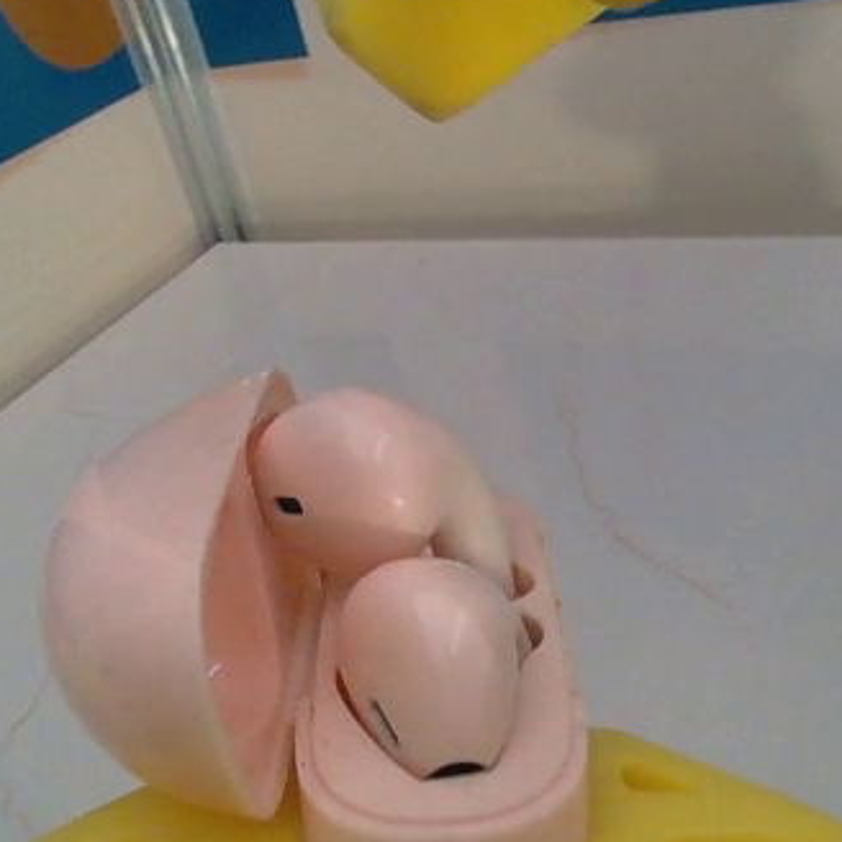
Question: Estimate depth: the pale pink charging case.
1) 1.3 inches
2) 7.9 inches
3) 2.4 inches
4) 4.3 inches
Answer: 3)

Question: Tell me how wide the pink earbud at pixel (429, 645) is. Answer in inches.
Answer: 0.5 inches

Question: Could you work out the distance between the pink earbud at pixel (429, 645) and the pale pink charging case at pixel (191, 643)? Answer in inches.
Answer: 0.6 inches

